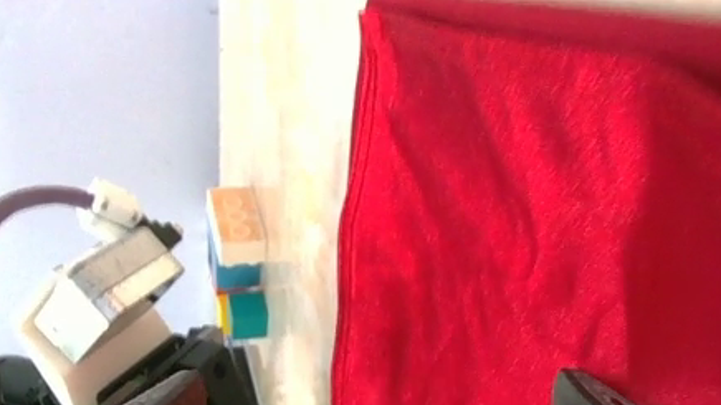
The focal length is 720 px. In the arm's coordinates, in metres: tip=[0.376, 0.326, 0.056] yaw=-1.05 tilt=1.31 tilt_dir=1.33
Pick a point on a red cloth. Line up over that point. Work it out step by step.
Red cloth: pixel (690, 265)
Where the gripper would land: (543, 368)
Error right in the image ≈ 0.046 m
Error up in the image ≈ 0.028 m
Image right, in the arm's axes = (cos(yaw), sin(yaw)) = (cos(-1.05), sin(-1.05)) = (0.498, -0.867)
Image up, in the arm's axes = (-sin(yaw), cos(yaw)) = (0.867, 0.498)
Move = error right × image right + error up × image up = 0.046 × (0.498, -0.867) + 0.028 × (0.867, 0.498) = (0.047, -0.026) m
Target = tip + move = (0.376, 0.326) + (0.047, -0.026) = (0.423, 0.300) m
Length of the move = √(0.047² + (-0.026)²) = 0.054 m
Already lined up (within 0.02 m)? 0.054 ≥ 0.02, so no
